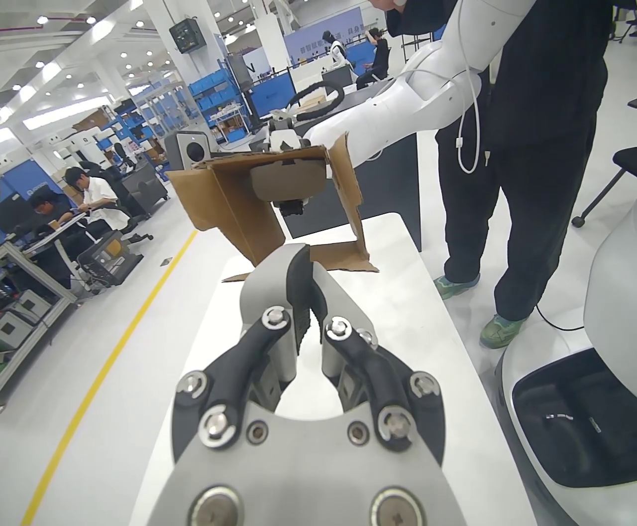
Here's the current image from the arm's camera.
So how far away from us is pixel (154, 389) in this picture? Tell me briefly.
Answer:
Roughly 1.34 m from the viewpoint.
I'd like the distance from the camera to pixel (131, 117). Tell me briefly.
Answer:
It's roughly 4.60 m from the lens.
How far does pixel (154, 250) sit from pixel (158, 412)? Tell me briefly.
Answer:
Around 2.10 m, point to point.
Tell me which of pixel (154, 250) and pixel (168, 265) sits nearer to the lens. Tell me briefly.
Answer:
Pixel (168, 265), I think.
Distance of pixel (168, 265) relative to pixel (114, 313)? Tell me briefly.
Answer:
Estimated: 0.63 m.
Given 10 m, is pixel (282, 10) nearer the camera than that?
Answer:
yes
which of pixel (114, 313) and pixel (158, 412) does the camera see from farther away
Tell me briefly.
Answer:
Pixel (114, 313) is the farther one.
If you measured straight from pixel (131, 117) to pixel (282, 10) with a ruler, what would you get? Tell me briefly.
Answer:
Close to 4.36 m.
